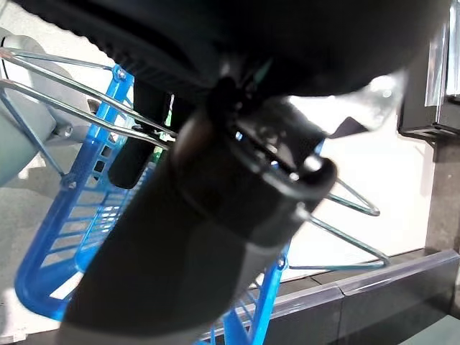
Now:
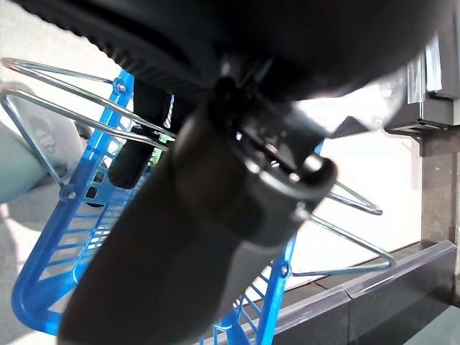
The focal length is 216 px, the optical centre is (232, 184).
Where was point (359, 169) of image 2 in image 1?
[366, 170]
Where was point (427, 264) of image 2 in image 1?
[427, 270]
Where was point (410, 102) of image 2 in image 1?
[426, 105]
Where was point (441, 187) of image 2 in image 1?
[451, 195]
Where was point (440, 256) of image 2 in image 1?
[443, 264]
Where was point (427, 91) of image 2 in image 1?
[446, 95]
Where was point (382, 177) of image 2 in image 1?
[391, 180]
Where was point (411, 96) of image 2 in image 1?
[428, 99]
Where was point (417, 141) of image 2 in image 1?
[432, 146]
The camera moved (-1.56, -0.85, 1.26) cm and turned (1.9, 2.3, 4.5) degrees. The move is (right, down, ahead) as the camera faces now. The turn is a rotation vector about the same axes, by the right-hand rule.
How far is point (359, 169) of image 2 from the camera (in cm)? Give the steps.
In image 1: (366, 170)
Lens distortion: small
Without the rotation = (366, 170) rotated by (-1.9, -2.3, -4.5) degrees = (353, 168)
Parallax in x = 353 - 359 = -6 px, too small to triangulate
Depth: about 88.6 cm
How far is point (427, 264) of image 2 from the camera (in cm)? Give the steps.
In image 1: (427, 270)
Lens distortion: small
Without the rotation = (427, 270) rotated by (-1.9, -2.3, -4.5) degrees = (420, 260)
Parallax in x = 420 - 427 = -7 px, too small to triangulate
Depth: about 88.6 cm
